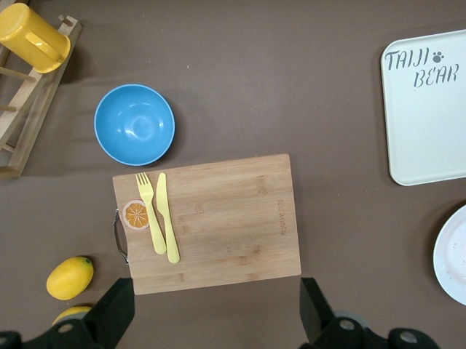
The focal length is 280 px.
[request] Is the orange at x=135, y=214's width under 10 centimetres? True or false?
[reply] True
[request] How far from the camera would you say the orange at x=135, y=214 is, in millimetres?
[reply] 525
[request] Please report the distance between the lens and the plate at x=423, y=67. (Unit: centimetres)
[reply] 50.9
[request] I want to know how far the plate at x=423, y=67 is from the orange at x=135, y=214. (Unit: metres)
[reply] 0.594
